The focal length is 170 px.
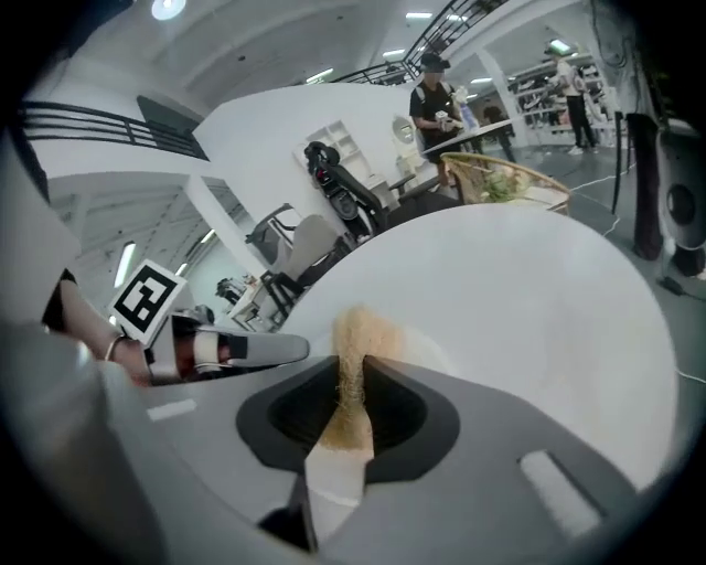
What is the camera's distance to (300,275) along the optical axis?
3.625 ft

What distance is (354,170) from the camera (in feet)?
8.664

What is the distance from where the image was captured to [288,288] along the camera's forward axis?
1.086m

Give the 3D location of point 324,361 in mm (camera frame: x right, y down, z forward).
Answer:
(-18, 54, 97)

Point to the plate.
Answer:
(436, 356)

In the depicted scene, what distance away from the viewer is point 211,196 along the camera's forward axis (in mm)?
1818

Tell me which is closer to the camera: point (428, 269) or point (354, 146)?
point (428, 269)

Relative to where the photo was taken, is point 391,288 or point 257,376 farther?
point 391,288

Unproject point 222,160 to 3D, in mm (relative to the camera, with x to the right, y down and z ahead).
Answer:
(-2363, -2070, 2199)

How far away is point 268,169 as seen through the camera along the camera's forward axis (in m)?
2.454

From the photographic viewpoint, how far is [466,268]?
19.2 centimetres

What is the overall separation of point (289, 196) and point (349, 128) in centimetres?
159.4

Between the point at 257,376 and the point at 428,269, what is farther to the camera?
the point at 428,269

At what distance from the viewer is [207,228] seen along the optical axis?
321.1cm

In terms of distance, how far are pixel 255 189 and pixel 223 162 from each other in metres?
0.844

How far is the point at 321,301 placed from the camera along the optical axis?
1.102 ft

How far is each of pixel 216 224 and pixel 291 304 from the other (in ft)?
6.359

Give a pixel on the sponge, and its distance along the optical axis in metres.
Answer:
(355, 342), 0.100 metres

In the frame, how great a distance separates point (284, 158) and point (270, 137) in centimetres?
47.1
